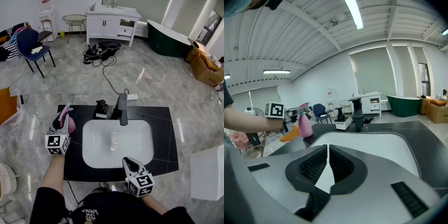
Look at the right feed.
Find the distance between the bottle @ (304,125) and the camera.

roughly 14.7 inches

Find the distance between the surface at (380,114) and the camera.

roughly 81.6 inches

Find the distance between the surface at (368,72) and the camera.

roughly 90.7 inches

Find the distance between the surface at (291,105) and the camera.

roughly 156.0 inches

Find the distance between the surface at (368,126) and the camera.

roughly 16.4 inches

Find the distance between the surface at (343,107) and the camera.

roughly 117.6 inches

